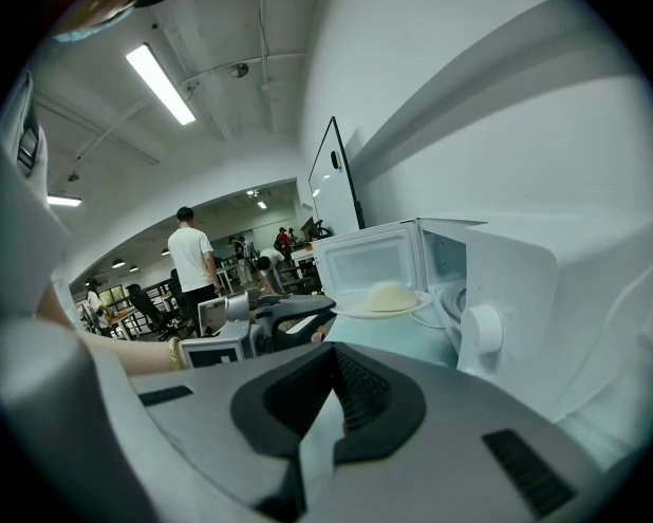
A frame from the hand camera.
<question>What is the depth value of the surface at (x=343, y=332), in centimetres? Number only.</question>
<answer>43.7</answer>
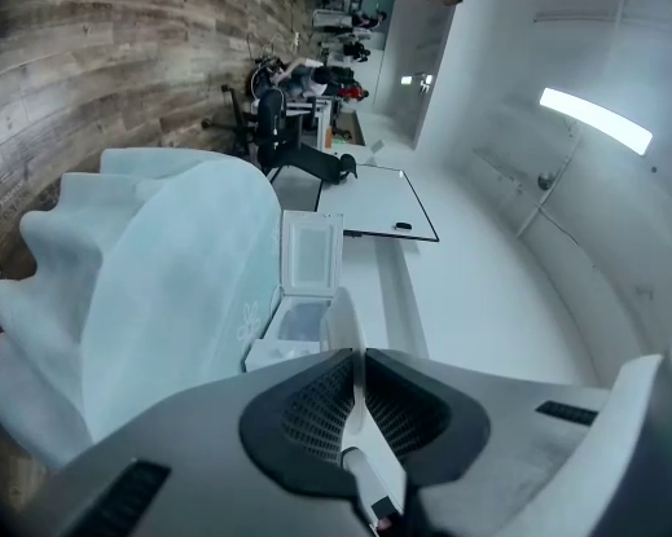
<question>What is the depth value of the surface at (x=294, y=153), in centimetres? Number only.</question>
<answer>144.8</answer>
